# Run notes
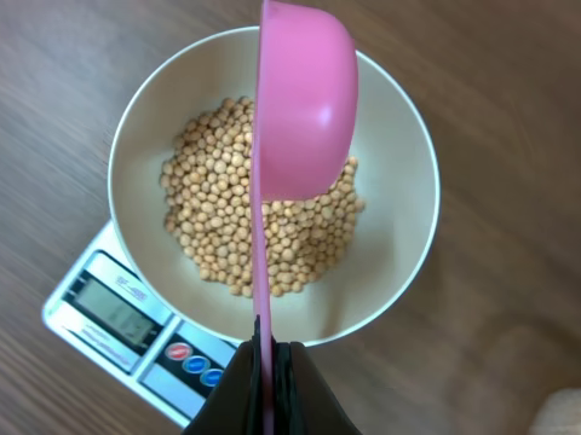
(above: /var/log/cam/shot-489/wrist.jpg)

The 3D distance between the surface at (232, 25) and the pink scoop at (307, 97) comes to 26 cm.
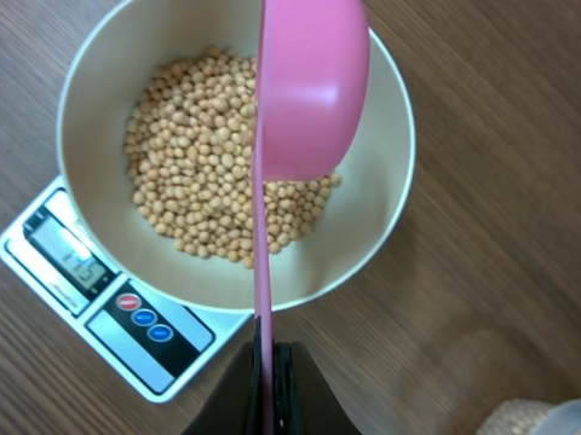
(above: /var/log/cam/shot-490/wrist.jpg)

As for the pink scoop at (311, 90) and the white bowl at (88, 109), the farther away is the white bowl.
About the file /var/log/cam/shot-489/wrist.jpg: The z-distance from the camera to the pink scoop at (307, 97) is 10 cm.
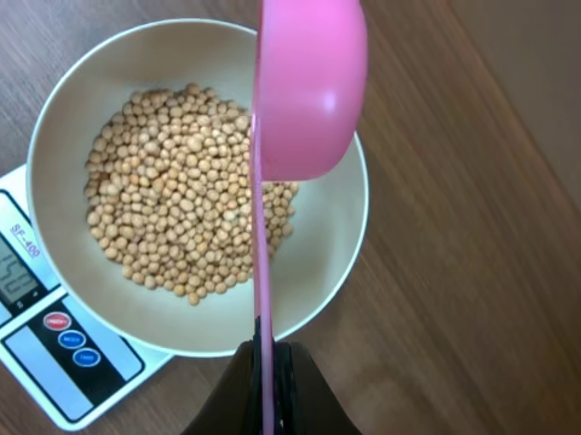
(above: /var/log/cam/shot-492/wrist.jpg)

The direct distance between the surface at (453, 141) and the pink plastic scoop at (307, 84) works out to 32 cm.
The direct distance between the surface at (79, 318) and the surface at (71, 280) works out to 8 cm.
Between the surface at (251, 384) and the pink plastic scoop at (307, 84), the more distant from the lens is the pink plastic scoop at (307, 84).
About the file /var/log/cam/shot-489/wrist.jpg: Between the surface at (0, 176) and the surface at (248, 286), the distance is 20 cm.
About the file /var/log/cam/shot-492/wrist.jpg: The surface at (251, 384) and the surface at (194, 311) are 16 cm apart.
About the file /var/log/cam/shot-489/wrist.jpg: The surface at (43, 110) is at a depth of 29 cm.
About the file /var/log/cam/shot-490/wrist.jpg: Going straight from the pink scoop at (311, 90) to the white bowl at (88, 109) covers 14 cm.
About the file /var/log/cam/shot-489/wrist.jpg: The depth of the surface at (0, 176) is 27 cm.
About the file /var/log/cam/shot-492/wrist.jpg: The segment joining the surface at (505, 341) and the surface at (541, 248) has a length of 11 cm.
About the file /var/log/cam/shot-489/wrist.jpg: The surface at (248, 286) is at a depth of 24 cm.
